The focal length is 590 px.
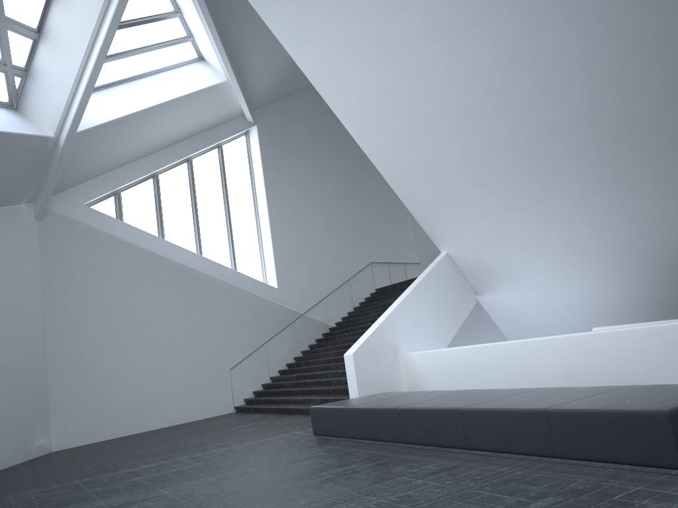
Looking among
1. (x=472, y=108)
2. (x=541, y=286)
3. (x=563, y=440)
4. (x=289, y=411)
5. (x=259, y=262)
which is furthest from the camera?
(x=259, y=262)

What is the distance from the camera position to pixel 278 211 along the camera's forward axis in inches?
812

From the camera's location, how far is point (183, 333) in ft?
55.3

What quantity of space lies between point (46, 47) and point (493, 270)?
479 inches

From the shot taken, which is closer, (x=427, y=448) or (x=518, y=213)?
(x=427, y=448)

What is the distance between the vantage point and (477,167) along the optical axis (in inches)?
492

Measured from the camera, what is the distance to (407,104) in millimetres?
11975

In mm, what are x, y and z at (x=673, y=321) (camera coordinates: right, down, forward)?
(4728, 961, 8310)

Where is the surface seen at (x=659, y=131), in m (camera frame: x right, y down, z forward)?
(4.90, -1.88, 8.97)

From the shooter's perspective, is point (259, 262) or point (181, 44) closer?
point (181, 44)

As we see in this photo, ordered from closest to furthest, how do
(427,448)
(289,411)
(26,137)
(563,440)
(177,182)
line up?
(563,440)
(427,448)
(26,137)
(289,411)
(177,182)

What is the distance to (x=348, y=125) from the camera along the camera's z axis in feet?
45.9

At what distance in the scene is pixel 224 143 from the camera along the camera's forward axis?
20242mm

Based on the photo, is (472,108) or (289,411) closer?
(472,108)

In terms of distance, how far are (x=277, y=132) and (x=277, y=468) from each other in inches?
621

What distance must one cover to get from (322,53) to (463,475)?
913 centimetres

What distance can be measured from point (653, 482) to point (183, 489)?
16.7 feet

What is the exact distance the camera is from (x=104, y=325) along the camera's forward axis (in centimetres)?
1521

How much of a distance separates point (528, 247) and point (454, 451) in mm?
8741

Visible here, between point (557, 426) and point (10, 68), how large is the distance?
12165 mm

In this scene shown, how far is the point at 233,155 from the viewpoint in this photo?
20.5 metres

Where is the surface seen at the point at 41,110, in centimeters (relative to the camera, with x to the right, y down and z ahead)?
(-657, -317, 1297)

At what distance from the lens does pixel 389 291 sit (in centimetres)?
2161
